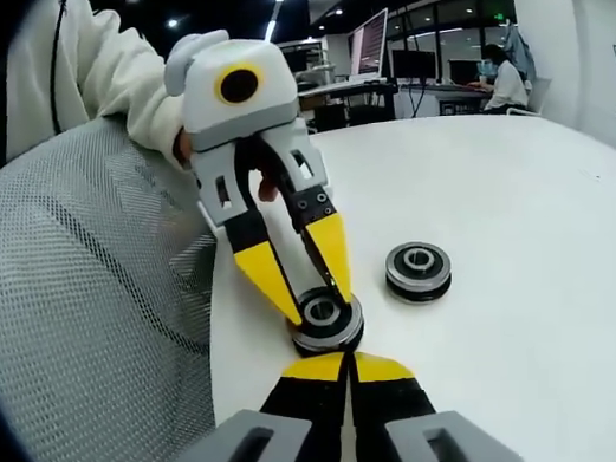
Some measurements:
Quick one: the point at (471, 306) nearer the lens than the point at (216, 262)? Return a boolean. True
I'd like the distance from the camera to the point at (514, 316). (in inches) 4.2 inches
From the camera, how far is the point at (497, 170)? (in inches) 10.6 inches
Looking at this photo, what's the depth of the point at (402, 372)? (in inches) 3.1 inches
Which is at a greater distance from the camera, the point at (305, 229) or the point at (472, 171)? The point at (472, 171)
Quick check: how far is the point at (472, 171) from the point at (402, 372)? (in inches) 11.8 inches
